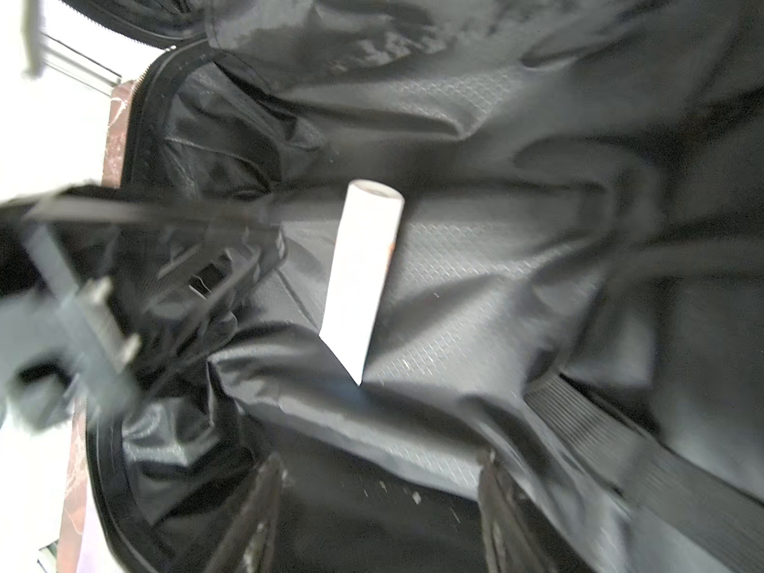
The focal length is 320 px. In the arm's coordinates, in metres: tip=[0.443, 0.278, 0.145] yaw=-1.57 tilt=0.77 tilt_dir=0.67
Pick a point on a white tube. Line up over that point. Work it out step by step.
White tube: at (368, 225)
Spot straight below the gripper: (471, 398)
Offset right in the picture ≈ -0.037 m
Offset up in the picture ≈ 0.091 m
Picture right, in the arm's axes = (cos(yaw), sin(yaw)) = (cos(-1.57), sin(-1.57)) = (0.001, -1.000)
Picture up, in the arm's axes = (-sin(yaw), cos(yaw)) = (1.000, 0.001)
Move = offset right · picture right + offset up · picture up = -0.037 · (0.001, -1.000) + 0.091 · (1.000, 0.001) = (0.091, 0.037) m
Target = tip + move = (0.443, 0.278) + (0.091, 0.037) = (0.534, 0.315) m
Length of the move = √(0.091² + 0.037²) = 0.098 m
Lined up before moving (within 0.02 m)? 0.098 ≥ 0.02, so no
